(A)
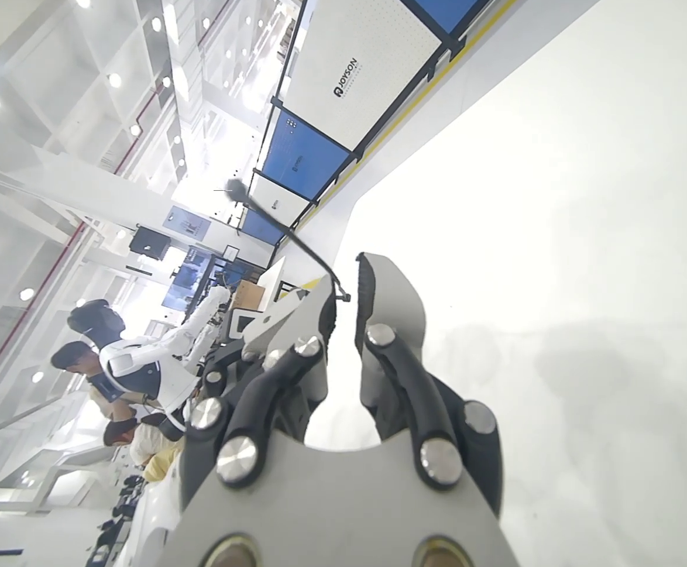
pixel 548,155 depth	21.7 cm
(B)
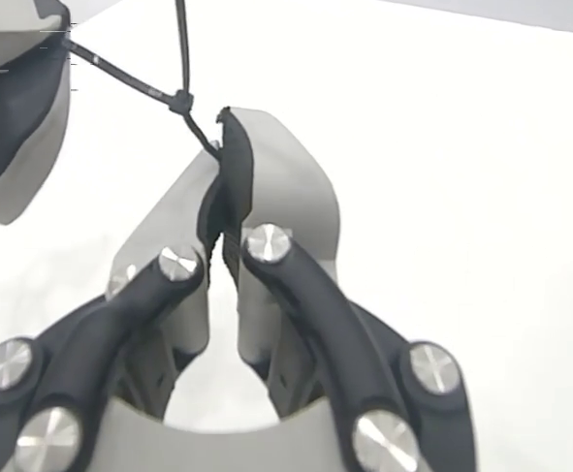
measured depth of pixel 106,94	37.4 cm
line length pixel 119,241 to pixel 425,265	19.8 cm
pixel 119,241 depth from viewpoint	29.8 cm
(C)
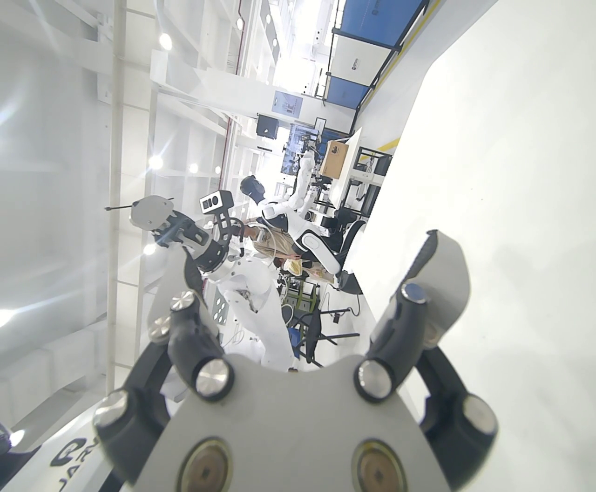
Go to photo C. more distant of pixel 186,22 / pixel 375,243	Pixel 186,22
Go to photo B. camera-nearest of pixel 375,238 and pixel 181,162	Pixel 375,238
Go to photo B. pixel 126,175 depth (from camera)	32.5 cm
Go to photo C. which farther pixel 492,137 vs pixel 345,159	Pixel 345,159
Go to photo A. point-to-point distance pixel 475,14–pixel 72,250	561.5 cm
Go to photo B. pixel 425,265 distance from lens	26.9 cm
